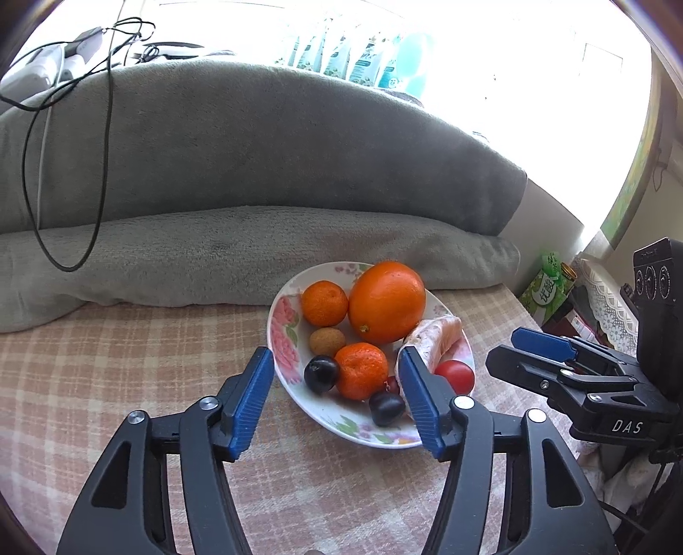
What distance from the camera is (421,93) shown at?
0.450 m

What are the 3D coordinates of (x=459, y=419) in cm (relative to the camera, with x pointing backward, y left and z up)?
(-6.9, -3.9, -4.3)

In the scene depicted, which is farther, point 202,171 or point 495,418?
point 202,171

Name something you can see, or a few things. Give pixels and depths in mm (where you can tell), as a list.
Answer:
- red tomato (457,376): 170 mm
- black cable (105,170)
- small brown fruit (327,340): 194 mm
- floral plate (282,342): 179 mm

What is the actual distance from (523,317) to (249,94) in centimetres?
45.8

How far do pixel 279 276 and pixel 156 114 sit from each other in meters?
0.172

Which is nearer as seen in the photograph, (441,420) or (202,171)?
(441,420)

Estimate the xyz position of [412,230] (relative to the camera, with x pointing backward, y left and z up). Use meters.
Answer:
(-0.272, -0.082, 0.057)

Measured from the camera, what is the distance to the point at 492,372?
0.406 ft

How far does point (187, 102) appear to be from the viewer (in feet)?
0.440

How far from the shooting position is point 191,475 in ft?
0.140

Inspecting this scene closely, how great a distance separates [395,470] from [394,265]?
163 millimetres

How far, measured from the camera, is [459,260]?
30.8 centimetres

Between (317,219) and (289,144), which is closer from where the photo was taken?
(289,144)

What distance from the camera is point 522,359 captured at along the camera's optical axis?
0.112 m

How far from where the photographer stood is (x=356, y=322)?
0.667 ft

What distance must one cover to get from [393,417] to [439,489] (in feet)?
0.265

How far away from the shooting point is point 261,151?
18.7 cm
